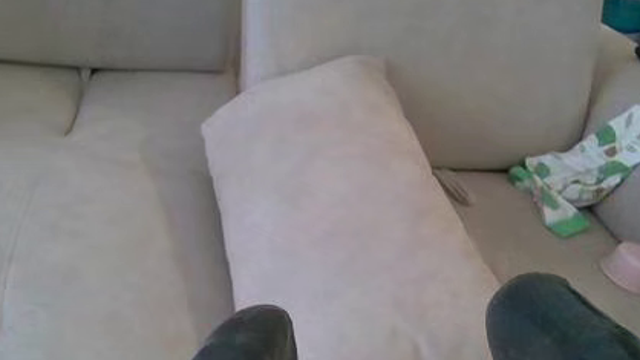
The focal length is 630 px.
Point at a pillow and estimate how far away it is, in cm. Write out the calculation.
Position in the image: (345, 235)
Opposite edges: (233, 283), (450, 206)
Apparent span = sqrt((450 - 233)^2 + (283 - 206)^2) = 230 px
Actual span: about 25.5 cm
Depth = focal length * actual span / apparent span = 630 * 25.5 / 230 = 69.8 cm
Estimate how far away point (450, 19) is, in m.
0.950
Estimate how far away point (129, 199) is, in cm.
87.2
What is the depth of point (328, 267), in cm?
61.9
